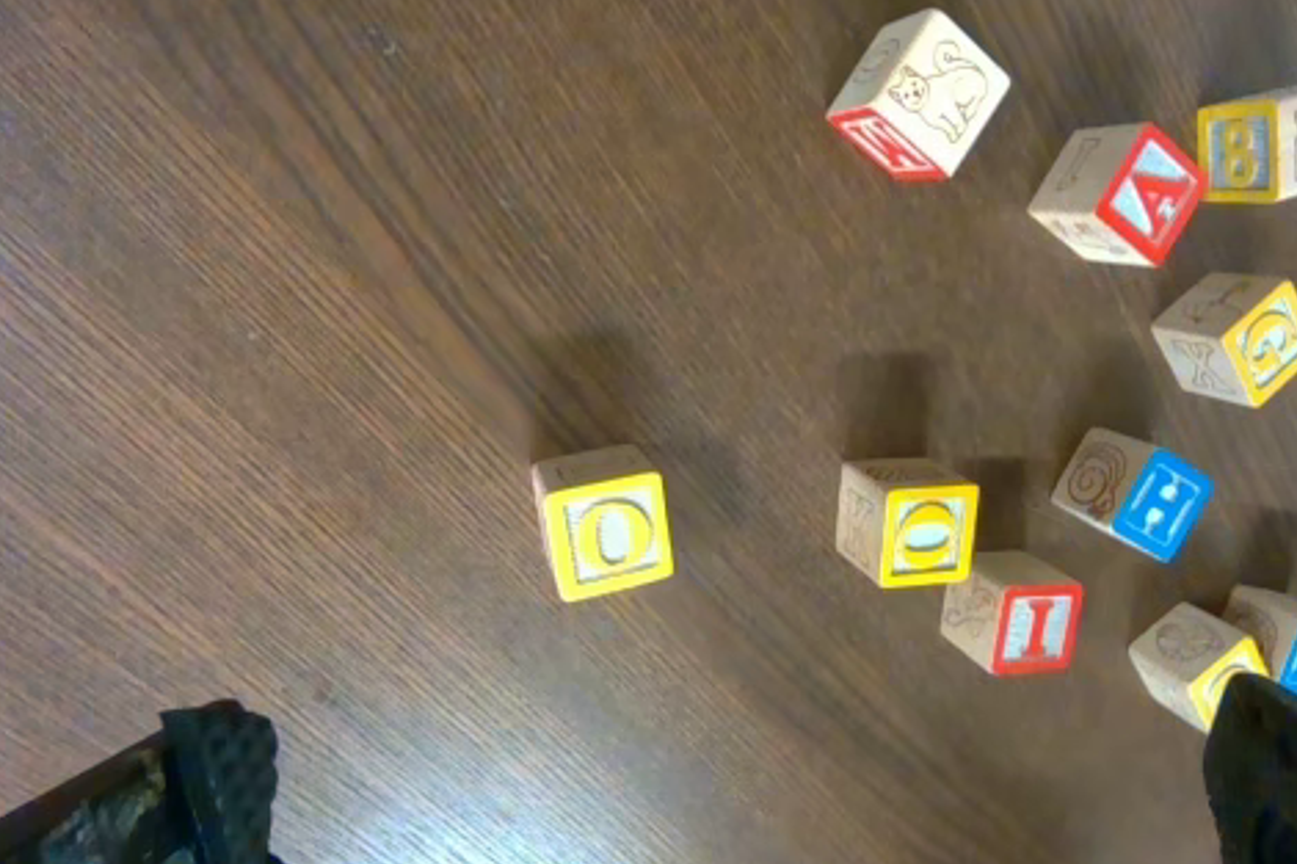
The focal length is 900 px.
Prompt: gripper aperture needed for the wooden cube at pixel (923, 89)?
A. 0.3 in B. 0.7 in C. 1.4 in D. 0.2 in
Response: C. 1.4 in

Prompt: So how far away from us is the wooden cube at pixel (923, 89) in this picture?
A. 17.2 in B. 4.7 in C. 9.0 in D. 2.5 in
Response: C. 9.0 in

